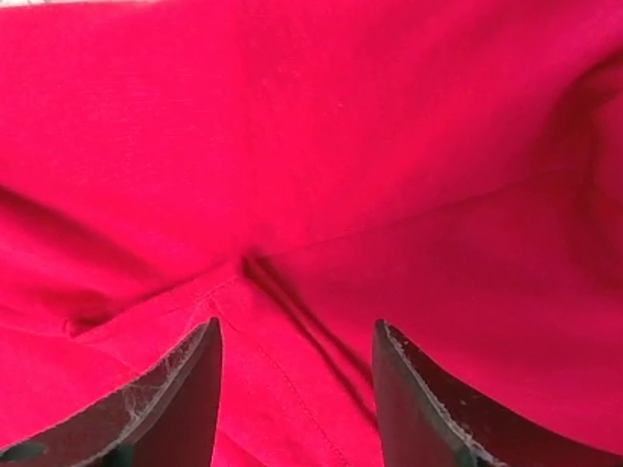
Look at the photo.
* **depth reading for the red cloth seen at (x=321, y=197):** 16 centimetres
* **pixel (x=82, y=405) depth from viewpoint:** 21 centimetres
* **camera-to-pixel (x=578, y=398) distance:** 15 centimetres
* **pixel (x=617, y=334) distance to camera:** 14 centimetres
